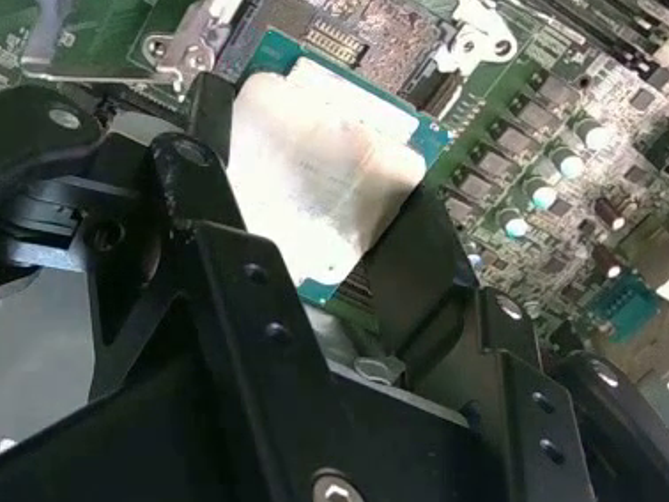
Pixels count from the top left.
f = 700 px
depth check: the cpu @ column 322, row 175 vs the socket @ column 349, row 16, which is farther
The socket.
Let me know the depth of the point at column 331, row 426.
Approximately 7.1 cm.
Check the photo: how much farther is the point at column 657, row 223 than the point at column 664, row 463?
Approximately 16.9 cm.
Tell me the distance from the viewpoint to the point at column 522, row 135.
Approximately 24.1 cm.
